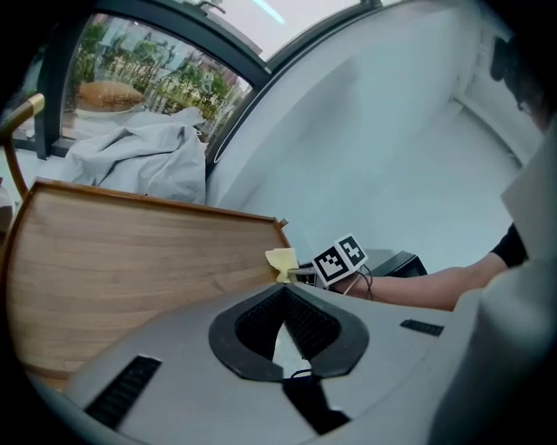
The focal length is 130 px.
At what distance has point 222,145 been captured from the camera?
0.53 m

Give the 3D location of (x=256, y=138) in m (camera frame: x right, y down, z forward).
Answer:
(-0.082, -0.283, 0.405)

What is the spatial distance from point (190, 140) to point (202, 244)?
358 mm

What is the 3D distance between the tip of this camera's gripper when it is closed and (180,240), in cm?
22.3

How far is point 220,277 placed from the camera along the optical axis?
0.23 metres

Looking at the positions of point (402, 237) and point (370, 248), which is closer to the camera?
point (402, 237)

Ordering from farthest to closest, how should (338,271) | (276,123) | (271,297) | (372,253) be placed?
1. (372,253)
2. (276,123)
3. (338,271)
4. (271,297)

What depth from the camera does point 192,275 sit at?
195mm

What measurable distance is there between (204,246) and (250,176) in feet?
1.06

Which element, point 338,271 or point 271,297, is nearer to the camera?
point 271,297

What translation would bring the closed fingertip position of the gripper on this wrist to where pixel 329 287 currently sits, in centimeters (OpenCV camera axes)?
(8.8, 7.8, 12.4)

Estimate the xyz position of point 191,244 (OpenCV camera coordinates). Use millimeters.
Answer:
(-173, 47, 227)

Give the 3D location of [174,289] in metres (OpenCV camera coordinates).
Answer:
(-0.167, 0.110, 0.160)

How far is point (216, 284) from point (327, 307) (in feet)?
0.72

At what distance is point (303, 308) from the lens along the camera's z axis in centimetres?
7.8

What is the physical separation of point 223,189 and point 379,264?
128.0 cm

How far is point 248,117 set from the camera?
0.47m

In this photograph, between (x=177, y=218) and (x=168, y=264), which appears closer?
(x=168, y=264)

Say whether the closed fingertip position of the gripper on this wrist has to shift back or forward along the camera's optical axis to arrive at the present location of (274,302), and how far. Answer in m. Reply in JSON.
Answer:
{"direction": "back", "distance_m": 0.021}

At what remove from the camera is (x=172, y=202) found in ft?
0.74

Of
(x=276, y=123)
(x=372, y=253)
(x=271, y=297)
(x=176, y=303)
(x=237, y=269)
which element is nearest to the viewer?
(x=271, y=297)

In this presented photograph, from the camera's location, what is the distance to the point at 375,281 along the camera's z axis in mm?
207

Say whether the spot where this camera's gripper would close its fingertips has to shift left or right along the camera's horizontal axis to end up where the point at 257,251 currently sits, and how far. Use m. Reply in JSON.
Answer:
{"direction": "left", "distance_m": 0.070}

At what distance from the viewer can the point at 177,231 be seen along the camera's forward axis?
21.6cm

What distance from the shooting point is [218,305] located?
0.222 ft

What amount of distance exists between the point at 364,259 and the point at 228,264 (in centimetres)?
27.4
